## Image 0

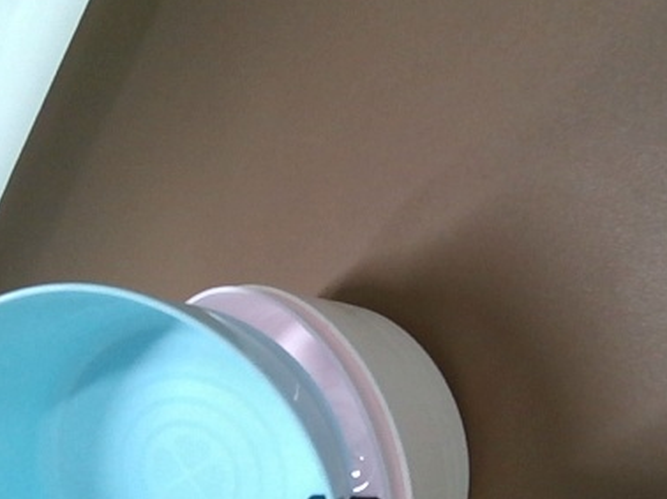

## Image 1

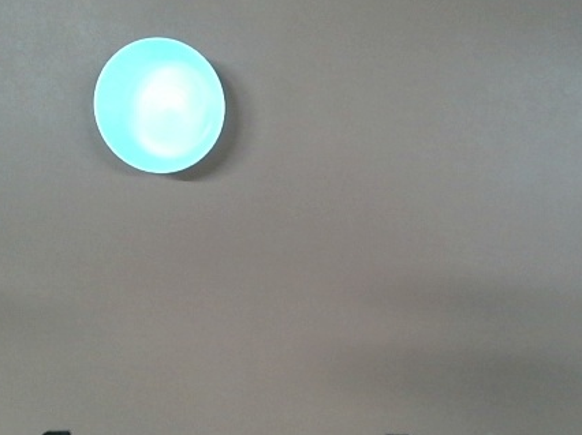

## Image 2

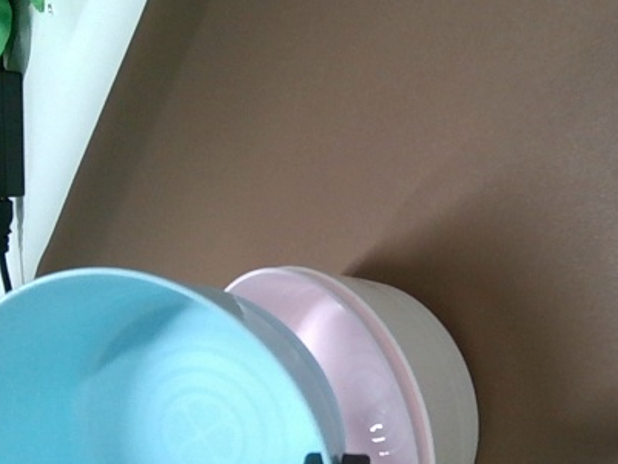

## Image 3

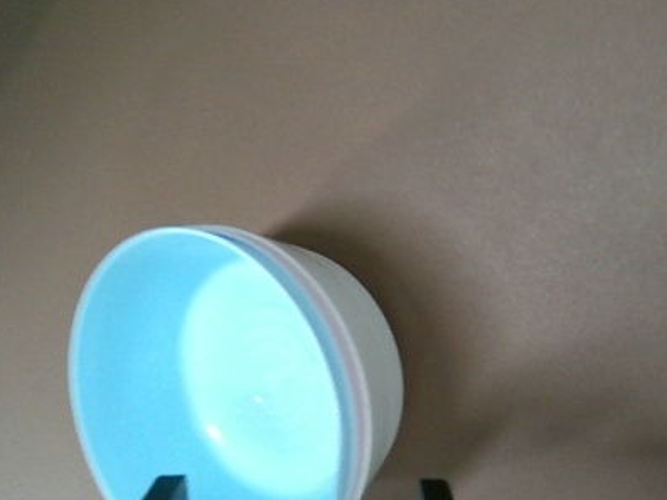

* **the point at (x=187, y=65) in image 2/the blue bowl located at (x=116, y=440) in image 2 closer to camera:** the blue bowl located at (x=116, y=440) in image 2
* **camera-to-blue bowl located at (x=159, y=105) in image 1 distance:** 52 centimetres
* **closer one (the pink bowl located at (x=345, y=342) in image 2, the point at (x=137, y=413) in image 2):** the point at (x=137, y=413) in image 2
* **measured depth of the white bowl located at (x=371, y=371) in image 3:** 21 centimetres
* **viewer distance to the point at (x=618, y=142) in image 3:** 20 centimetres
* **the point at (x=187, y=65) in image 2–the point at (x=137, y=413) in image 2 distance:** 22 centimetres
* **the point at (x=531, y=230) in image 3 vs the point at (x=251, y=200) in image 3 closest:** the point at (x=531, y=230) in image 3
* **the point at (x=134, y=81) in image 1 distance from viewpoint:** 51 centimetres
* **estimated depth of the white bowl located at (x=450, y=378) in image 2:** 20 centimetres
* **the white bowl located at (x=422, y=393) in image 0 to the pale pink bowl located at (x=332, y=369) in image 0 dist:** 4 centimetres
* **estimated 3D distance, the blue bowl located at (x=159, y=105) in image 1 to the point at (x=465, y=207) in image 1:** 32 centimetres
